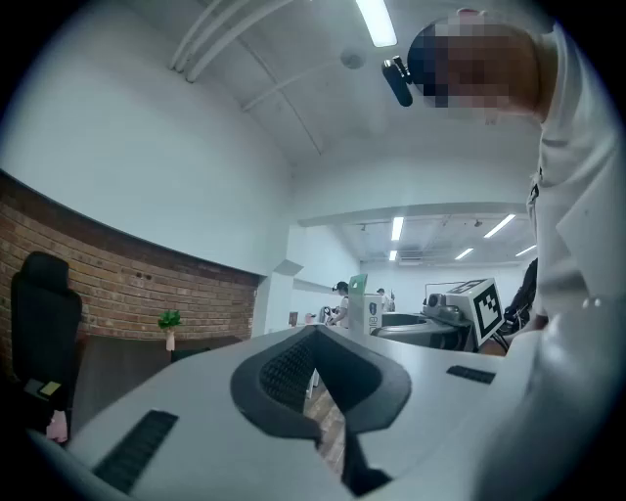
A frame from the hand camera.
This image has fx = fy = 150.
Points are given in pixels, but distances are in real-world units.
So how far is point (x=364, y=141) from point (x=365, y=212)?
3.2 feet

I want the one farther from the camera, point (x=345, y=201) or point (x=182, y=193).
point (x=345, y=201)

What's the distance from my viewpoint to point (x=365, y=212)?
4.2 feet

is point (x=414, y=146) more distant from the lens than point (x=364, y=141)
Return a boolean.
false

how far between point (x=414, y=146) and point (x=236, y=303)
7.4 feet

